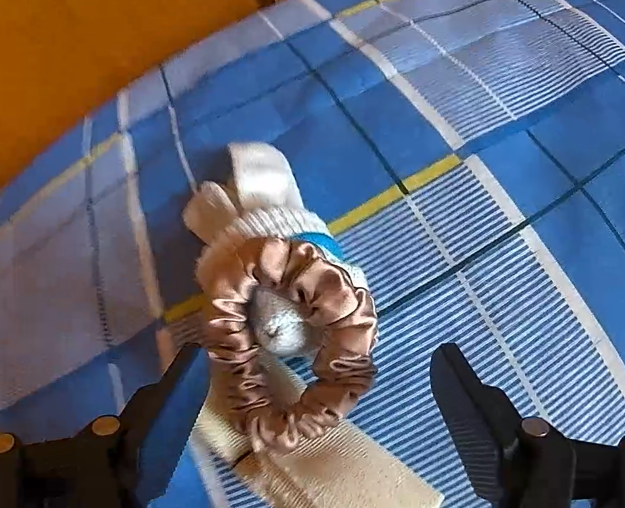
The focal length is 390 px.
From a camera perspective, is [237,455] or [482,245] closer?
[237,455]

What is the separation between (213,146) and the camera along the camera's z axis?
221mm

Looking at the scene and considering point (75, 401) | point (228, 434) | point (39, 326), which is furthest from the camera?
point (39, 326)

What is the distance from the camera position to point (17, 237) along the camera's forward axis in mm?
248

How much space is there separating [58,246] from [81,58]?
17.2 cm

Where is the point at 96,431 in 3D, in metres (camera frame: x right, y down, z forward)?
(-0.049, 0.040, 0.070)

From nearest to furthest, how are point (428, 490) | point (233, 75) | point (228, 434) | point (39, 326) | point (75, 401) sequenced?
point (428, 490) < point (228, 434) < point (75, 401) < point (39, 326) < point (233, 75)

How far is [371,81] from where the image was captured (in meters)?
0.212

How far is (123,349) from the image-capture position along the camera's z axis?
183mm

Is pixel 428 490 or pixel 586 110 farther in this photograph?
pixel 586 110

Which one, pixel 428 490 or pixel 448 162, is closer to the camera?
pixel 428 490

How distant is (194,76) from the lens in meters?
0.260

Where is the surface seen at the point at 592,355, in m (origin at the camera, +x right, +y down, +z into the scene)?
(0.115, 0.043, 0.125)

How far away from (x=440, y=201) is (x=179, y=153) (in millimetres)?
159

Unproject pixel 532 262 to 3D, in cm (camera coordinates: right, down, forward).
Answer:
(9.6, 0.4, 14.9)

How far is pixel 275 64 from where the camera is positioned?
24.1 cm

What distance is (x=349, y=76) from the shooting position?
0.218m

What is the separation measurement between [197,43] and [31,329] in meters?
0.260

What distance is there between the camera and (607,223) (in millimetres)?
144

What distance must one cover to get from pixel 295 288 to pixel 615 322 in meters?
0.137

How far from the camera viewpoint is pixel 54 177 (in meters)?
0.264

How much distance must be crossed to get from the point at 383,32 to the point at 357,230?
0.152m

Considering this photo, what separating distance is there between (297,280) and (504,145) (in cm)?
13.5
